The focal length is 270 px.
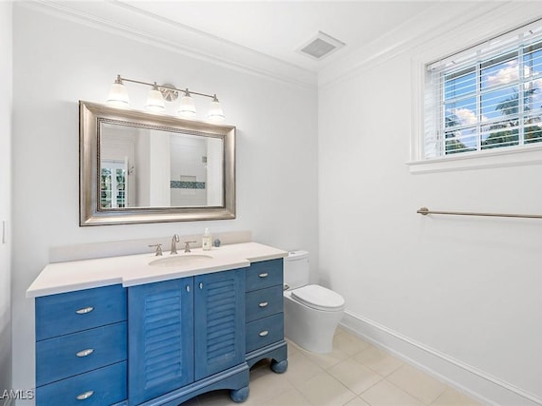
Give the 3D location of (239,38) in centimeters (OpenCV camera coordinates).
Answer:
(-25, -130, 216)

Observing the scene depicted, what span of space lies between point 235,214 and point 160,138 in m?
0.85

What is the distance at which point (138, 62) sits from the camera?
78.1 inches

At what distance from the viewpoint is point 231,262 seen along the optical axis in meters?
1.70

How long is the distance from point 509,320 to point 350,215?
1313 millimetres

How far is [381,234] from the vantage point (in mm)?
2307

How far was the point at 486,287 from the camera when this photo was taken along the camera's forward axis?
1.69 m

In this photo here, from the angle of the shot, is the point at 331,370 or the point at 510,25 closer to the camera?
the point at 510,25

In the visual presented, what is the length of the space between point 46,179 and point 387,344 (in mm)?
2746

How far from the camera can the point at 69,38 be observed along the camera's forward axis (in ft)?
5.79

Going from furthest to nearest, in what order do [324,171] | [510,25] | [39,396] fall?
1. [324,171]
2. [510,25]
3. [39,396]

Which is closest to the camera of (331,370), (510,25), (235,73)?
(510,25)

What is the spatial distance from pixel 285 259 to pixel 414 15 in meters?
2.10

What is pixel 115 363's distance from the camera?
4.61ft

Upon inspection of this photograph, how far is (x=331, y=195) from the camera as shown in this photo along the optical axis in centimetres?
280

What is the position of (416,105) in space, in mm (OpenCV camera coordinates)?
(1079, -725, 2021)

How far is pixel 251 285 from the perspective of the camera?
6.07 ft

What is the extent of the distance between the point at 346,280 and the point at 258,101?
1.88 meters

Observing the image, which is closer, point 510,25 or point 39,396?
point 39,396

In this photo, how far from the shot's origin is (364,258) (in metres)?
2.45

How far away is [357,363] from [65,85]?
282 centimetres

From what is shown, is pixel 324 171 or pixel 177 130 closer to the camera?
pixel 177 130

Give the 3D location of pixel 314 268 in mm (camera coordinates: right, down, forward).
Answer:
(466, 698, 2907)
